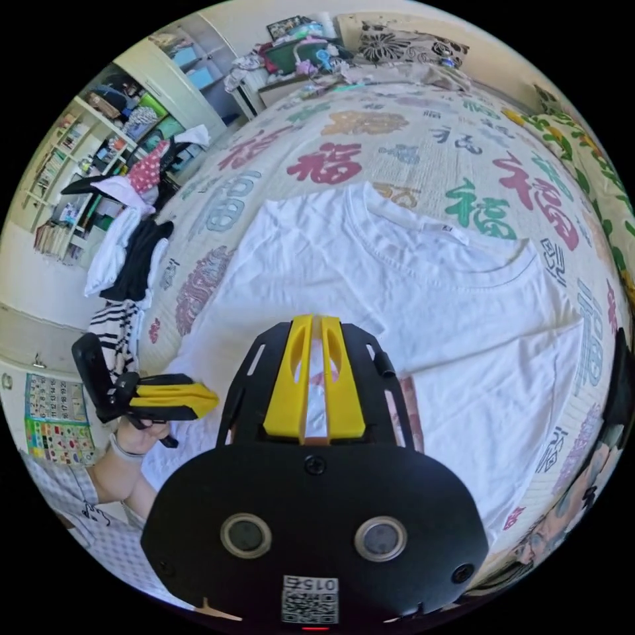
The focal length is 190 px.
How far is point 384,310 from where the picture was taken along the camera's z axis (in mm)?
153

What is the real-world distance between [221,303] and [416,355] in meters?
0.217

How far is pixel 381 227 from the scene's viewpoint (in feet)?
0.558

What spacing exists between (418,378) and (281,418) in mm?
119

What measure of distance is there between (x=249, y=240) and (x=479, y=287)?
262mm

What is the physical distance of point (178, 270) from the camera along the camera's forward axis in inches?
10.26

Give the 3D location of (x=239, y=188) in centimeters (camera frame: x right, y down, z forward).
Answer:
(-13.1, -22.7, 25.5)

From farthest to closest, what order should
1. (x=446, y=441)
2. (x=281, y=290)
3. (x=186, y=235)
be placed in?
1. (x=186, y=235)
2. (x=281, y=290)
3. (x=446, y=441)

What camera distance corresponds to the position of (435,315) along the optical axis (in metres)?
0.138

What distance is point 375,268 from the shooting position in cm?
16.3

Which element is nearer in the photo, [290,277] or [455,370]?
[455,370]

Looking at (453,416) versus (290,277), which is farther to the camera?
(290,277)

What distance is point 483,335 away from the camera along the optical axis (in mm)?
121

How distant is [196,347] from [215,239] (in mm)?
163

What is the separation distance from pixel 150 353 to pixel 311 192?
0.372 metres

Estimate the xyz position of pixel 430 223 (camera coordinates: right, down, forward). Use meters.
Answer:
(0.116, -0.099, 0.153)

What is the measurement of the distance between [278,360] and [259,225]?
8.07 inches

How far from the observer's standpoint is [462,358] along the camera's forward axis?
0.409 ft

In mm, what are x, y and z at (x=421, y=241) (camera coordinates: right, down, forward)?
(101, -77, 153)

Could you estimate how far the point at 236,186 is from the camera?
259 millimetres

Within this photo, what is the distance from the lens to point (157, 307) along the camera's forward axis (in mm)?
267

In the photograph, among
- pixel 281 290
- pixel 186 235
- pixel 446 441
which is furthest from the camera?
pixel 186 235

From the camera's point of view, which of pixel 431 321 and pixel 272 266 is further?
pixel 272 266
